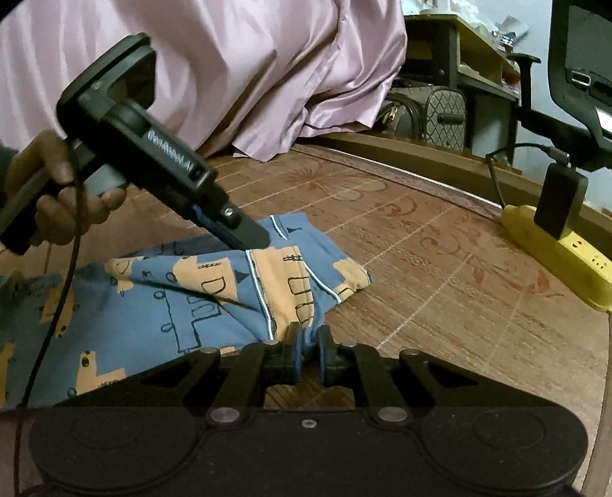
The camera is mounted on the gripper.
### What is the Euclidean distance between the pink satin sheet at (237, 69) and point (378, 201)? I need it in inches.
11.8 in

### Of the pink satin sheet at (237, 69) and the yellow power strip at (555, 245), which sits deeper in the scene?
the pink satin sheet

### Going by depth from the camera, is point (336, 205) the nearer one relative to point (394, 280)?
nope

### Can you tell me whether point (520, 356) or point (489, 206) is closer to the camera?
point (520, 356)

